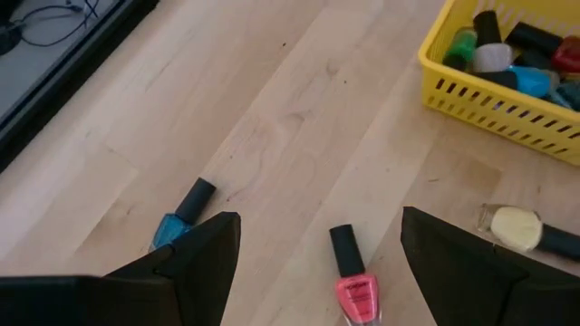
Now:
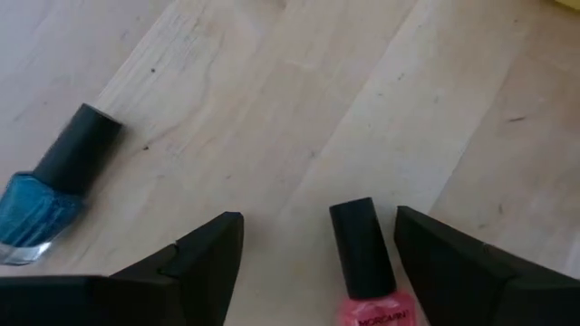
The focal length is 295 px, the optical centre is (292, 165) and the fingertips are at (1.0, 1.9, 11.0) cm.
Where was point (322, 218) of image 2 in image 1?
[326, 238]
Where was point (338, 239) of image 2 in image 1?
[334, 248]
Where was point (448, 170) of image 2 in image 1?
[395, 209]
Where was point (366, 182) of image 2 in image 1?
[349, 217]
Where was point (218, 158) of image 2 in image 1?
[268, 206]
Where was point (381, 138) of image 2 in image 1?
[357, 192]
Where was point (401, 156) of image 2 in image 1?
[369, 202]
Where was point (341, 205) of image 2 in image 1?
[335, 228]
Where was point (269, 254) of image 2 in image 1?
[297, 260]
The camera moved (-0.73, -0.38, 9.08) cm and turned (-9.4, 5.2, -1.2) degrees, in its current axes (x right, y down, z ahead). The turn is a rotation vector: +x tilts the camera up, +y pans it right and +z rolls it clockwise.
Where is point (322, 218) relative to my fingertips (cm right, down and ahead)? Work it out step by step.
Same point in image 1: (326, 238)
Lens distortion: small
Without the rotation = (326, 238) rotated by (9.4, -5.2, 1.2) degrees = (297, 188)
Parallax in y = 188 - 218 = -30 px
Pixels from centre = 188 - 165 = 23 px
Depth = (focal length · move down - pixels from centre · move ahead) / parallax = (295 · (-0.38) - 23 · 9.08) / (-30) = (-112.1 - 208.84) / (-30) = -320.94 / (-30) = 10.7 cm
Right of the camera = (x - centre x) · depth / focal length = (322 - 292) · 10.7 / 295 = 1.1 cm
Down from the camera = (y - centre y) · depth / focal length = (218 - 165) · 10.7 / 295 = 1.9 cm
Offset = (right, down, depth) - fingertips = (1.1, 1.9, 10.7) - (1.0, 1.9, 11.0) = (0.1, 0.0, -0.3) cm
Would the fingertips close on that exact spot? yes
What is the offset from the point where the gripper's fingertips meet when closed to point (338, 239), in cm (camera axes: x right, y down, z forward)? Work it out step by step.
Same point in image 1: (334, 248)
Lens distortion: small
Without the rotation = (334, 248) rotated by (9.4, -5.2, 1.2) degrees = (305, 198)
Parallax in y = 198 - 239 = -41 px
Pixels from centre = 198 - 165 = 33 px
Depth = (focal length · move down - pixels from centre · move ahead) / parallax = (295 · (-0.38) - 33 · 9.08) / (-41) = (-112.1 - 299.64) / (-41) = -411.74 / (-41) = 10.0 cm
Right of the camera = (x - centre x) · depth / focal length = (338 - 292) · 10.0 / 295 = 1.6 cm
Down from the camera = (y - centre y) · depth / focal length = (239 - 165) · 10.0 / 295 = 2.5 cm
Offset = (right, down, depth) - fingertips = (1.6, 2.5, 10.0) - (1.0, 1.9, 11.0) = (0.6, 0.6, -1.0) cm
Would the fingertips close on that exact spot? yes
